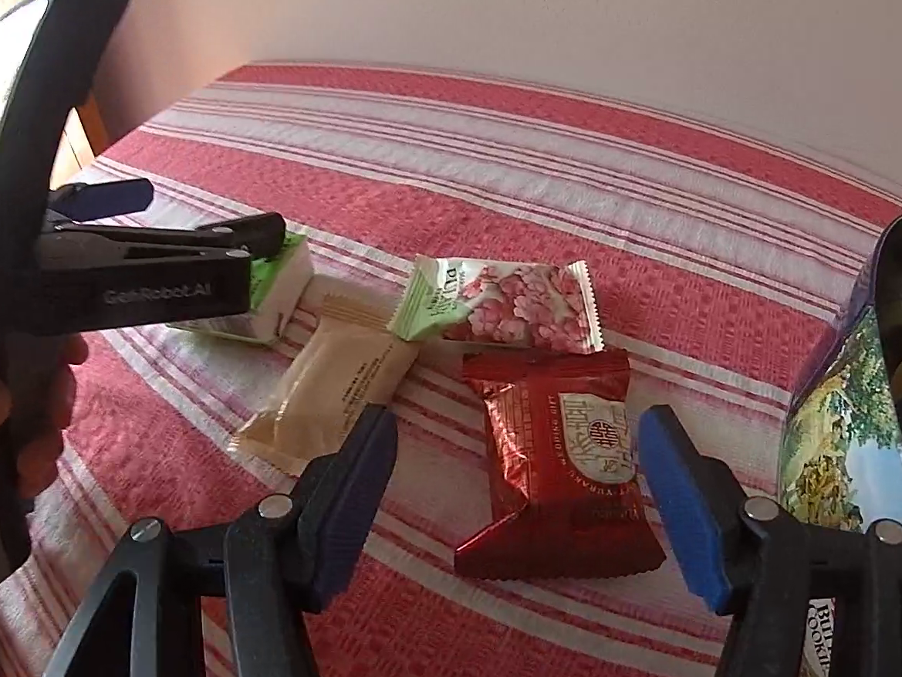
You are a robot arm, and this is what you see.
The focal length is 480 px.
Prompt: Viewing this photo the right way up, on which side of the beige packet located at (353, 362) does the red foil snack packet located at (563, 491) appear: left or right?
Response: right

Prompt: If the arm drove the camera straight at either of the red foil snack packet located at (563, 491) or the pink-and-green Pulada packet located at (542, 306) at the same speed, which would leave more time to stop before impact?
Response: the pink-and-green Pulada packet

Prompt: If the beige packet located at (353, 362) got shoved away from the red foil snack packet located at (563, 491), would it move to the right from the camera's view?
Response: no

